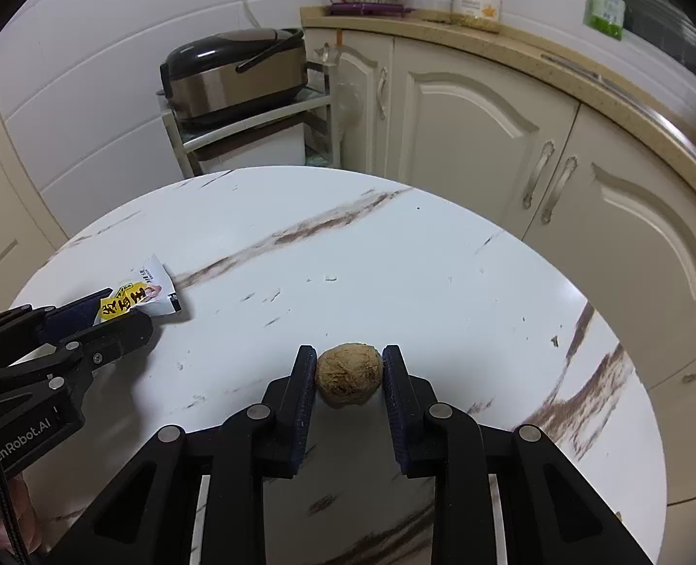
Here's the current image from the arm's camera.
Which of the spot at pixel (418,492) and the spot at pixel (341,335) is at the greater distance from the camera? the spot at pixel (341,335)
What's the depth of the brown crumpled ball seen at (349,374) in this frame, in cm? about 10.4 centimetres
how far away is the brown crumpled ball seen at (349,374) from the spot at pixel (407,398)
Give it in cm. about 2.7 centimetres
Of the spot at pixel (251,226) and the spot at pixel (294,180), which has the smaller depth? the spot at pixel (251,226)
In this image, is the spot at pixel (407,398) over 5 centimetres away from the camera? yes
